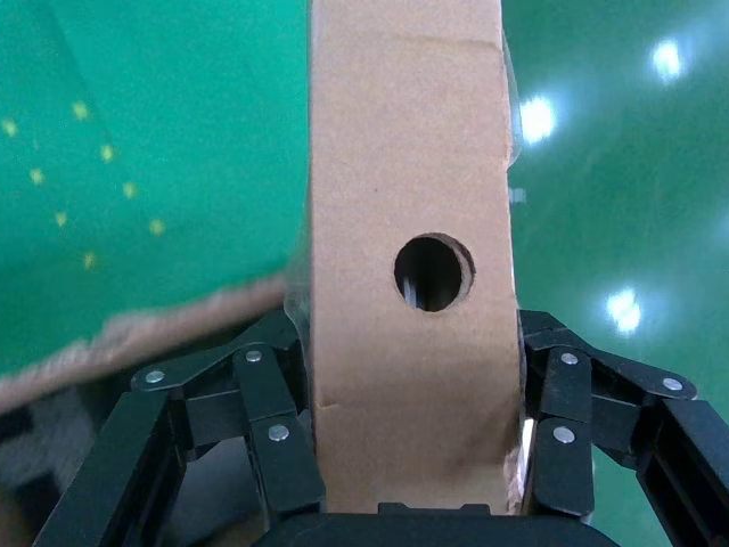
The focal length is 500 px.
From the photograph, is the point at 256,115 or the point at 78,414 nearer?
the point at 78,414

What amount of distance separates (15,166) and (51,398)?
262 millimetres

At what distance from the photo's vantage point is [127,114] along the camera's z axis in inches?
23.00

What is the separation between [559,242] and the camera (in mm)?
691

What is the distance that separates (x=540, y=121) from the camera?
0.708m

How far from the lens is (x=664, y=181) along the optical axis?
0.721 m

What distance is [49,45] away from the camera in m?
0.574

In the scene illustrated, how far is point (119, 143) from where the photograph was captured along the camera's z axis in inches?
22.75

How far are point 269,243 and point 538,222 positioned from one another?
37.4cm

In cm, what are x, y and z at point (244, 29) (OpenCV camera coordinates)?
(-15.1, -30.9, 63.4)

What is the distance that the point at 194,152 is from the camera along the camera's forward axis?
598 millimetres

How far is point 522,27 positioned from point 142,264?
24.18 inches

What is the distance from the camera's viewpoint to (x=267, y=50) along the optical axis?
2.093 feet

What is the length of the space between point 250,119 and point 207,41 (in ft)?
0.358

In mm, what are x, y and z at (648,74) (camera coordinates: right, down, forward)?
(434, -303, 741)

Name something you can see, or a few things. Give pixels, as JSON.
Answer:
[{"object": "box", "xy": [407, 171]}]

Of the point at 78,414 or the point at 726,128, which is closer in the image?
the point at 78,414
